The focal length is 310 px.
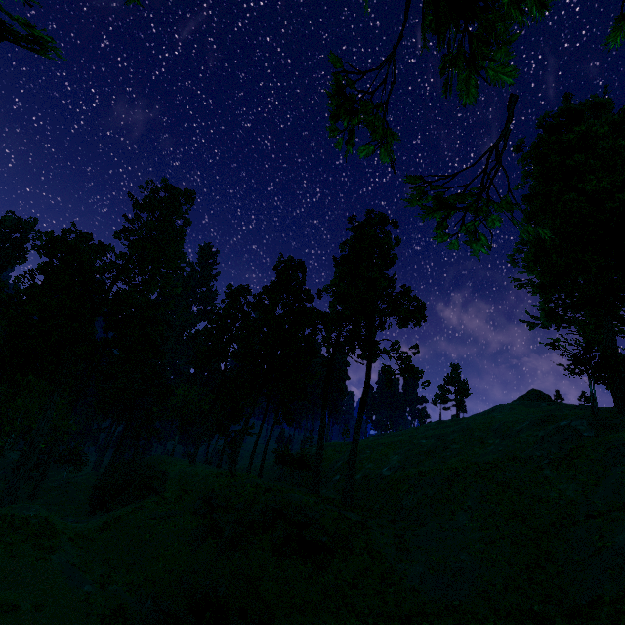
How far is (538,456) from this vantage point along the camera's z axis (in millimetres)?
29750

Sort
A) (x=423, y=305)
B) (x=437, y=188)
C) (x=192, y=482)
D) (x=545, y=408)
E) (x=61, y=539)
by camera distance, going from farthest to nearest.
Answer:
1. (x=545, y=408)
2. (x=423, y=305)
3. (x=192, y=482)
4. (x=61, y=539)
5. (x=437, y=188)

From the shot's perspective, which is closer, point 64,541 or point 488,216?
point 488,216

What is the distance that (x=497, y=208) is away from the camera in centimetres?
263

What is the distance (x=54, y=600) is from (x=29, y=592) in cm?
150

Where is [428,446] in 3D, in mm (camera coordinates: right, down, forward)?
(15553, 18047, 42000)

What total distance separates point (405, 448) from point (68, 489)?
56.4 metres

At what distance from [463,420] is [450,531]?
121 feet

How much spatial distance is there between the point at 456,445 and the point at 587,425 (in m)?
13.8

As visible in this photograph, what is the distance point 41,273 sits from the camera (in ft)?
163

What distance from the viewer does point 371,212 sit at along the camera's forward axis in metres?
42.3

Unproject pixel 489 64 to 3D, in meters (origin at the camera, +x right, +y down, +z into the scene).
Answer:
(1.42, -1.99, 2.51)

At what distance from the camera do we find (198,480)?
1293 inches

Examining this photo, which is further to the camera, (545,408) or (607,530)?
(545,408)

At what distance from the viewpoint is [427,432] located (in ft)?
168

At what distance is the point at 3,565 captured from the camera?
2044 cm

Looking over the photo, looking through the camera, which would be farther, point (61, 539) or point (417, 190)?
point (61, 539)

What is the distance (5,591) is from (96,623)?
5833 millimetres

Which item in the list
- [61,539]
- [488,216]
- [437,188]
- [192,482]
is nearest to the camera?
[437,188]

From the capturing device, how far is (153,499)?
31672mm

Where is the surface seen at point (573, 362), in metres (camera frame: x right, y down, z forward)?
(30.25, 5.82, 36.19)

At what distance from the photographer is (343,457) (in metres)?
47.3

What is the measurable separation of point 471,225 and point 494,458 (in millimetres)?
37268
